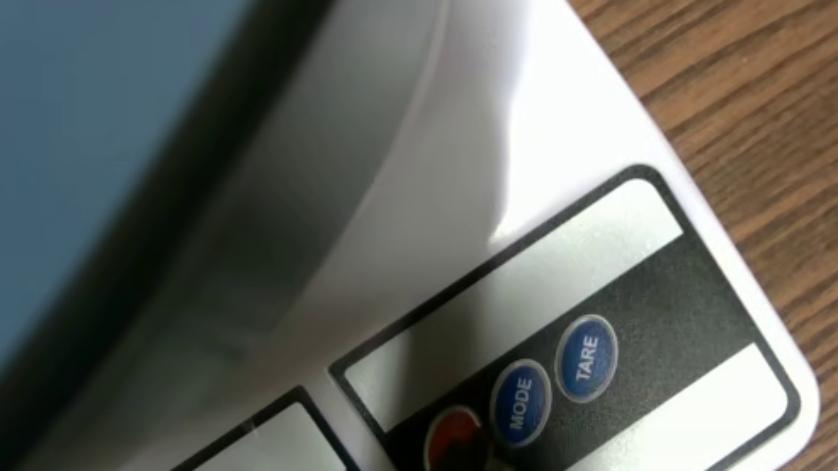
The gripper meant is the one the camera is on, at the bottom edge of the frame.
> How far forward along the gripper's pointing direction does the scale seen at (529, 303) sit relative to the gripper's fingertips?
Approx. 0.6 inches.
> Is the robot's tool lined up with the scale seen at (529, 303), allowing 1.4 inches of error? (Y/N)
Y.
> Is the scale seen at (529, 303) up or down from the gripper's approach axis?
Up.
